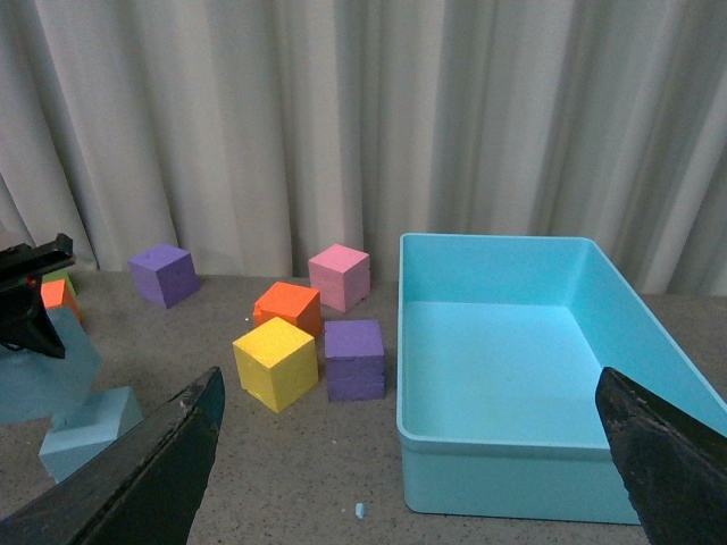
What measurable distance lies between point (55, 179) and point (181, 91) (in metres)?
0.229

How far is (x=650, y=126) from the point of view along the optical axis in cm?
56.4

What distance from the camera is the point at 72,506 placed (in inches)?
2.41

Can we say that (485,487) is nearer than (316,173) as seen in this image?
Yes

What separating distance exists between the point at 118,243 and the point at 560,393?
2.051 feet

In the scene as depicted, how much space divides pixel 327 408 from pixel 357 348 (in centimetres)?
7.2

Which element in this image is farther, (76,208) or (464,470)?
(76,208)

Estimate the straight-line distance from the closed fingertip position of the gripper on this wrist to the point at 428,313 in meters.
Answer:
0.507

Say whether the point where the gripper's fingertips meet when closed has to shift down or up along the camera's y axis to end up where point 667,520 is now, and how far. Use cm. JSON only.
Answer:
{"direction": "down", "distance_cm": 2.0}

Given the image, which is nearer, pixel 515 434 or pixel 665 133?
pixel 515 434

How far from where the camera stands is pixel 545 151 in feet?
1.920

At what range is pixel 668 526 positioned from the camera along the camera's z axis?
0.079 meters

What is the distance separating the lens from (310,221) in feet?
2.242

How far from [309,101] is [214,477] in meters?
0.448

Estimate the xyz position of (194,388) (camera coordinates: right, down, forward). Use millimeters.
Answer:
(-33, 22, 88)

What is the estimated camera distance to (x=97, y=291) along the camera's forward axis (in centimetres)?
66.0

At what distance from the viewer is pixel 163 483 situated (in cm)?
7.5

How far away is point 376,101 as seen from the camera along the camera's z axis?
1.993 ft

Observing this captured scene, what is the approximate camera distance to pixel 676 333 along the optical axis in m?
0.578

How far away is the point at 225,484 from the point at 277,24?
52.3 cm

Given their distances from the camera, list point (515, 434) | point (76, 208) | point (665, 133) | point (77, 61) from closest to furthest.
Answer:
point (515, 434)
point (77, 61)
point (665, 133)
point (76, 208)

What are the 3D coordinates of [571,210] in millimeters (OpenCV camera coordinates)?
(311, -101, 675)

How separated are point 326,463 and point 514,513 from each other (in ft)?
0.524

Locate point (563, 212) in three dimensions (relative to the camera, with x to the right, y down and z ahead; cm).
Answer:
(30.2, -9.9, 68.1)

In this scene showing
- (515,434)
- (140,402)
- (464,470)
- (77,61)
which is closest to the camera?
(464,470)

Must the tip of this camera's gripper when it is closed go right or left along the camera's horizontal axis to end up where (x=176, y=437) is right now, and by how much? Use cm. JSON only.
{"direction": "left", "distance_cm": 4.0}

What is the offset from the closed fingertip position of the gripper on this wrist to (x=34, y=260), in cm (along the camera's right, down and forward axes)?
(-23.1, -3.4, 20.4)
